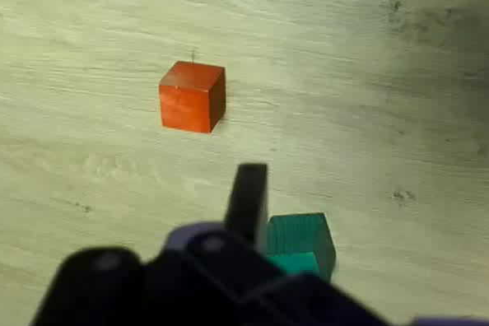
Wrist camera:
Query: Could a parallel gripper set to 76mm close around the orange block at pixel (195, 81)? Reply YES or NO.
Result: YES.
